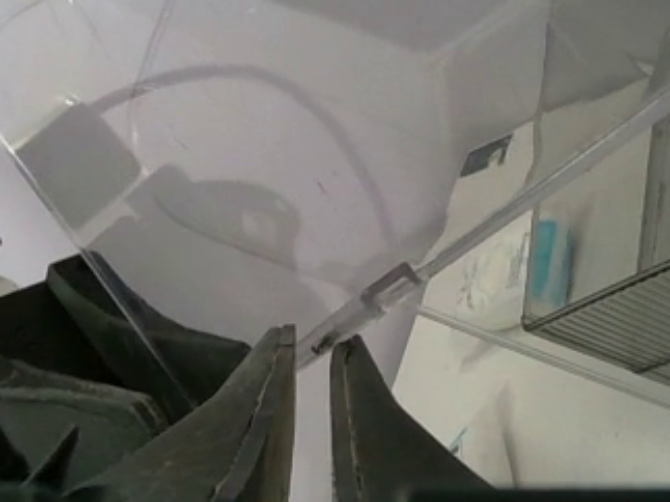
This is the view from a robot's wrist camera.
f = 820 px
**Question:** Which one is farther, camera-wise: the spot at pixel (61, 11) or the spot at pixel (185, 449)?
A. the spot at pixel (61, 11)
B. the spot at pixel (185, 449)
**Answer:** A

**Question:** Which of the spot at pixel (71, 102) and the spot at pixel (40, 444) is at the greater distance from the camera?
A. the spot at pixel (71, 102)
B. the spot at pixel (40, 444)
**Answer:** A

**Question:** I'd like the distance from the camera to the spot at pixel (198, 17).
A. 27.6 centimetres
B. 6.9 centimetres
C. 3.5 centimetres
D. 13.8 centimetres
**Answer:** A

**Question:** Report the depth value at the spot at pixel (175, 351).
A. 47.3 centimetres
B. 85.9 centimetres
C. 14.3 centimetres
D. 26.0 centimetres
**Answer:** D

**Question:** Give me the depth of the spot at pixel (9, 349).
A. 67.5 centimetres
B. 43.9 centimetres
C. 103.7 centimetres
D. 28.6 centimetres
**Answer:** D

